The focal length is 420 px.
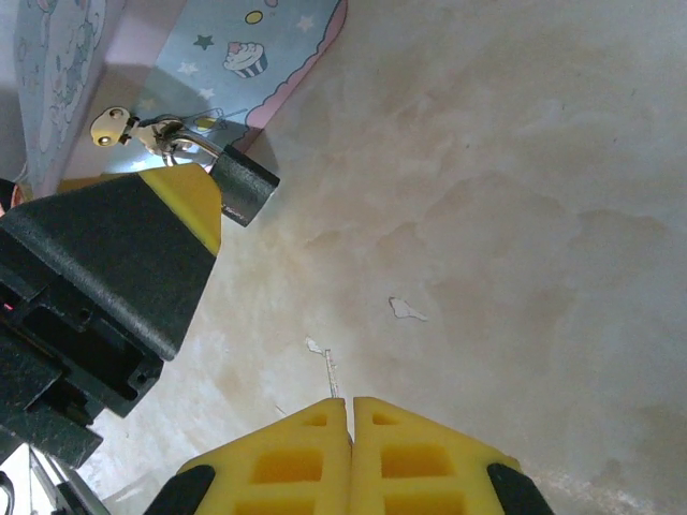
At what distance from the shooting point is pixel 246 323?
0.222m

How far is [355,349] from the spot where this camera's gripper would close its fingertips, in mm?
75

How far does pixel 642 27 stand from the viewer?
100mm

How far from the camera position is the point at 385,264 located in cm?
15.6

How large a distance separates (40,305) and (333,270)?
0.328 feet

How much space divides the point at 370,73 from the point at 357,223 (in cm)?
5.6

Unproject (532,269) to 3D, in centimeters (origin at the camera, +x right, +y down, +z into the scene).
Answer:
(5.4, 0.2, 11.9)

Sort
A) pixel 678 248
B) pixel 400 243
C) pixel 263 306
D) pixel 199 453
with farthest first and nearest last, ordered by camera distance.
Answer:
pixel 199 453 → pixel 263 306 → pixel 400 243 → pixel 678 248

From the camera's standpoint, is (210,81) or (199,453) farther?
(199,453)

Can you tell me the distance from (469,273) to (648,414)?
2.27 inches

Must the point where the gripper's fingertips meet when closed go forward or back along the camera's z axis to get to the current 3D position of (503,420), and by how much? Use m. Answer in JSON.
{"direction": "forward", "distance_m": 0.033}

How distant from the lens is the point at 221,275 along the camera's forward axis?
0.778 feet

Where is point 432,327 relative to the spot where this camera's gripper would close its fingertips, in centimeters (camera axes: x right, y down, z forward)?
(2.9, -1.3, 5.0)

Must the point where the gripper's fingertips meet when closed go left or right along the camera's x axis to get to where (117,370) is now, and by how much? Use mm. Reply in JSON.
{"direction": "left", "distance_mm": 70}

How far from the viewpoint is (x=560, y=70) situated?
112mm

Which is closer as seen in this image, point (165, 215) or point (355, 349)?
point (165, 215)

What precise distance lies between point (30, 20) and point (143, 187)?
6.27 inches

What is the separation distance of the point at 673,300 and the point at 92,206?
0.494ft

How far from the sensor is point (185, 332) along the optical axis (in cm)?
13.6

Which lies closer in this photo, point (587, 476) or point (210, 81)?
point (587, 476)

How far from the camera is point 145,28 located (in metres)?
0.130

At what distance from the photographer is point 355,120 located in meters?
0.164

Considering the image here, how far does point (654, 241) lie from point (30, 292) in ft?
0.521

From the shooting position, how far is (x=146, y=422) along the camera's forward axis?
0.323 meters

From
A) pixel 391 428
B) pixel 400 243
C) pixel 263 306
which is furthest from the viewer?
pixel 263 306

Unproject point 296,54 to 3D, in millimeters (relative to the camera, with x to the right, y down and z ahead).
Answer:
(-18, -82, 165)

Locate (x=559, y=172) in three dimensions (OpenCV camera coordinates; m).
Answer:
(0.058, -0.024, 0.113)
